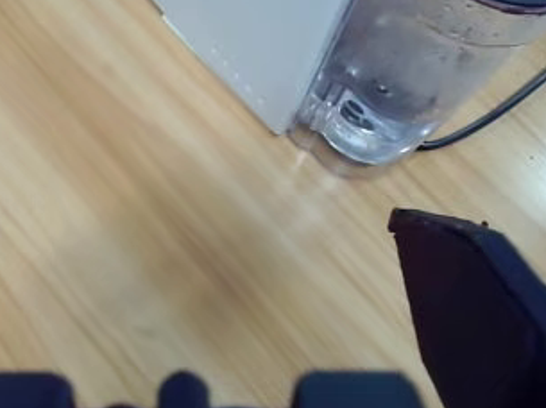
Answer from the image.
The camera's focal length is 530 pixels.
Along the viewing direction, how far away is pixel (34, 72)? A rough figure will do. About 351 mm
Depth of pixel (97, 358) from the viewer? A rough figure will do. About 295 mm
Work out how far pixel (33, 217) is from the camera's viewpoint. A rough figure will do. About 316 mm
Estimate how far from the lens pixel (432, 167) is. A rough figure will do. About 388 mm
